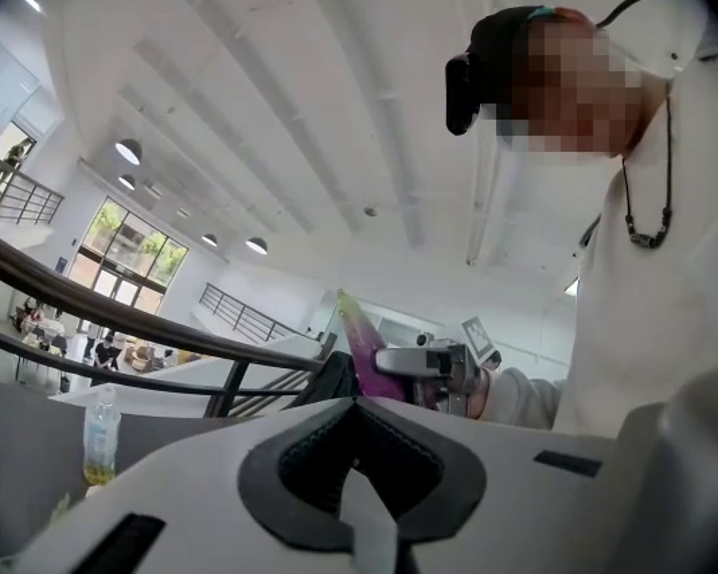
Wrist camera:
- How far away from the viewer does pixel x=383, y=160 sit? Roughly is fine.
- Its depth is about 2.4 metres.
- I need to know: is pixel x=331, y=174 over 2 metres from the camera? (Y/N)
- Y
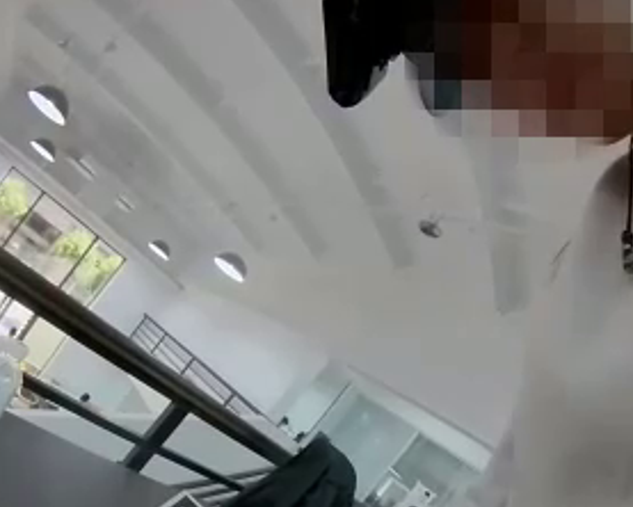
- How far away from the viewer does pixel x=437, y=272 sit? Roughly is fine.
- Its depth is about 4.5 metres.
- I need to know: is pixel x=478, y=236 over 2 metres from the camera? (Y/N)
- Y
